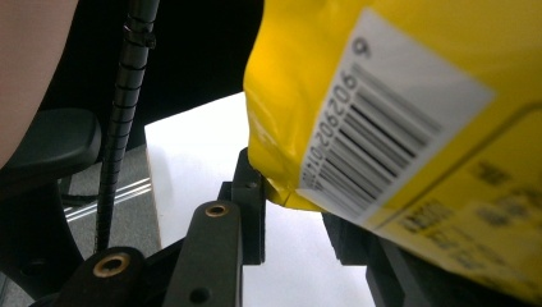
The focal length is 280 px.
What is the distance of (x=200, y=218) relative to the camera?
0.238 ft

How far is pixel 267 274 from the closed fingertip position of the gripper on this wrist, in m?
0.130

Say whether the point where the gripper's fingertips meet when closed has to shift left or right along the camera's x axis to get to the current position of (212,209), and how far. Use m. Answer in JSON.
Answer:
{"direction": "left", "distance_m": 0.025}

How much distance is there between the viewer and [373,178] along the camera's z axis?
2.49 inches

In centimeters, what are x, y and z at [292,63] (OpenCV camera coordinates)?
(0.5, -2.2, 6.7)

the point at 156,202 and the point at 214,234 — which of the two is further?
the point at 156,202

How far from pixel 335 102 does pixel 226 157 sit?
0.252m

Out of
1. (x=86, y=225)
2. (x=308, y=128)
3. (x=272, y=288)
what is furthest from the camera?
(x=86, y=225)

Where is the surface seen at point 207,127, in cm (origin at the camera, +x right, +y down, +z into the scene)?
(-7.8, -3.2, 34.4)

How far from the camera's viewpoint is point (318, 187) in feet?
0.261

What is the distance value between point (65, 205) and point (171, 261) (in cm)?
142.3

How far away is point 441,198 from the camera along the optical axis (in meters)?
0.055

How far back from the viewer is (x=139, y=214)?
1107 millimetres

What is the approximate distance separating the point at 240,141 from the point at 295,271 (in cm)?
15.9

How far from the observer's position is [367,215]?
0.060m

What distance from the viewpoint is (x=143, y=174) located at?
1.258 m

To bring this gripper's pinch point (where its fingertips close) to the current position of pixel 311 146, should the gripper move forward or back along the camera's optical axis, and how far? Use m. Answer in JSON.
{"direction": "back", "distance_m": 0.040}

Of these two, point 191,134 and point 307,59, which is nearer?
point 307,59

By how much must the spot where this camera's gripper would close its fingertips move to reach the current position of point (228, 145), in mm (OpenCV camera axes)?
(-57, -16, 204)

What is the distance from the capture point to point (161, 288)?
67 millimetres

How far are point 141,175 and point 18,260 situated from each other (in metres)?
1.032

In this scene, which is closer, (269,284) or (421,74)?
(421,74)

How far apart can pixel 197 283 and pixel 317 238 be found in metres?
0.184

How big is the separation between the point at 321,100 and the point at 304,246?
0.596 ft

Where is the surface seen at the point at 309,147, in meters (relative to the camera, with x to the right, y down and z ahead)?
(0.010, -0.001, 0.072)

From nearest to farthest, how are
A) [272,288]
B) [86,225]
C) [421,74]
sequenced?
[421,74]
[272,288]
[86,225]

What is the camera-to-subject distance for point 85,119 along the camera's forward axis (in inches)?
9.78
